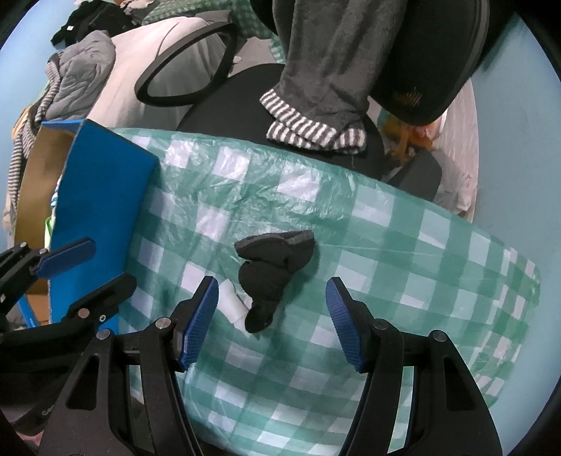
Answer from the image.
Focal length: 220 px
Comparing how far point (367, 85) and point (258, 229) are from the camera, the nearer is point (258, 229).
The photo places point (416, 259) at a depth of 166 mm.
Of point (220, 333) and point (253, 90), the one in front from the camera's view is point (220, 333).
